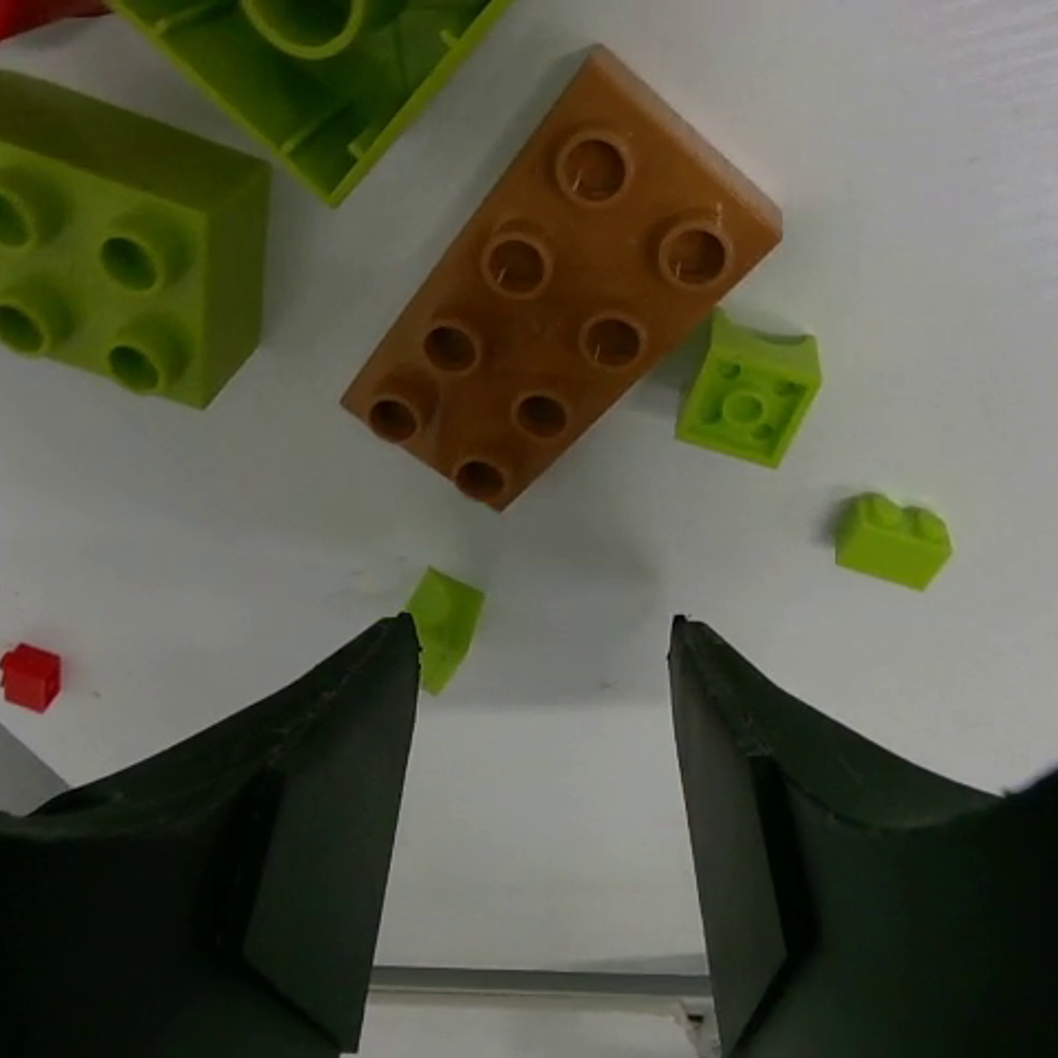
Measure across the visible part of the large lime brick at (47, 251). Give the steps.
Physical size ≈ 3.5 cm
Edges: (14, 349), (98, 103)
Size in pixels = sqrt((98 - 14)^2 + (349 - 103)^2) = 260 px
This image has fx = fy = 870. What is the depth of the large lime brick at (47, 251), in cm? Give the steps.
Distance from the camera = focal length * physical size / size in pixels = 870 * 3.5 / 260 = 11.7 cm
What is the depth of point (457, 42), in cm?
8.5
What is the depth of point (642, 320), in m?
0.114
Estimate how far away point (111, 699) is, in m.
0.217
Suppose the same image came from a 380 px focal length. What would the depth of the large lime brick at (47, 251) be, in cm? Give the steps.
Distance from the camera = focal length * physical size / size in pixels = 380 * 3.5 / 260 = 5.1 cm
